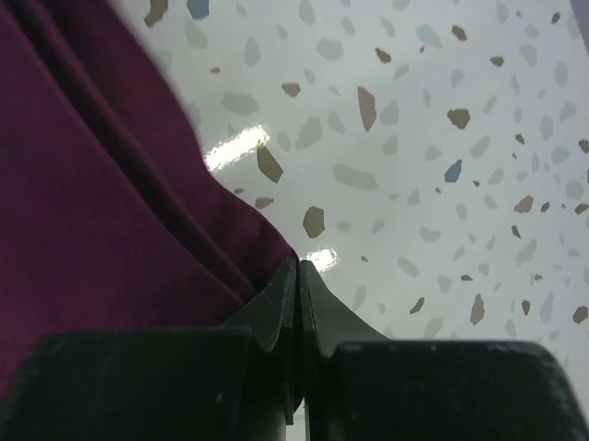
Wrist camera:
distance between the spot at (436,61) and the cloth seen at (92,184) - 9 inches
the spot at (498,131) distance from the spot at (325,319) - 10 inches
measured depth of the cloth seen at (92,184) - 7 inches
dist the spot at (96,168) to the spot at (329,24) - 6 inches
the spot at (436,61) camera range - 10 inches
the spot at (312,124) depth from viewpoint - 9 inches
